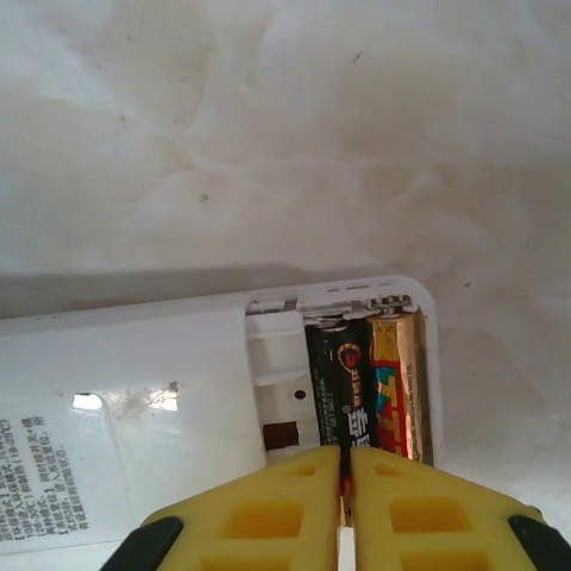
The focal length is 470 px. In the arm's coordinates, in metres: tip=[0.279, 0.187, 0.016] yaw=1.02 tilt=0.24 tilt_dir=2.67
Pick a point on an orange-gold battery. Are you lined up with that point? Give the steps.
Orange-gold battery: at (397, 350)
Spot straight below the gripper: (347, 437)
Gap right in the image ≈ 0.010 m
Gap up in the image ≈ 0.025 m
Image right, in the arm's axes = (cos(yaw), sin(yaw)) = (cos(1.02), sin(1.02)) = (0.523, 0.852)
Image up, in the arm's axes = (-sin(yaw), cos(yaw)) = (-0.852, 0.523)
Move = gap right × image right + gap up × image up = 0.010 × (0.523, 0.852) + 0.025 × (-0.852, 0.523) = (-0.016, 0.022) m
Target = tip + move = (0.279, 0.187) + (-0.016, 0.022) = (0.263, 0.209) m
Distance to move = √((-0.016)² + 0.022²) = 0.027 m
Lined up (within 0.02 m)? 0.027 ≥ 0.02, so no
